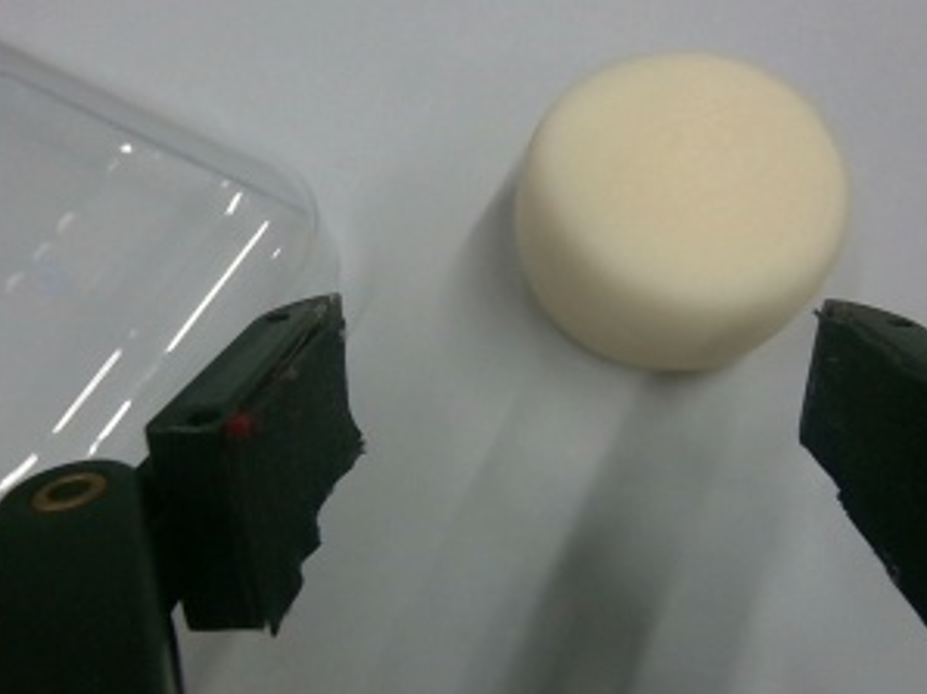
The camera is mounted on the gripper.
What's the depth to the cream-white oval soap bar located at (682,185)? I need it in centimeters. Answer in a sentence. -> The depth of the cream-white oval soap bar located at (682,185) is 12.7 cm.
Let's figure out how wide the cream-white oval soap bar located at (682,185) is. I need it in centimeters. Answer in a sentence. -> The estimated width of the cream-white oval soap bar located at (682,185) is 6.3 cm.
